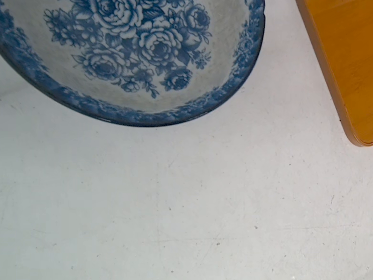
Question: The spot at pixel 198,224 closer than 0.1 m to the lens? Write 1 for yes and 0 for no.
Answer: 0

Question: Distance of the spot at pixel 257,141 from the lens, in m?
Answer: 0.227 m.

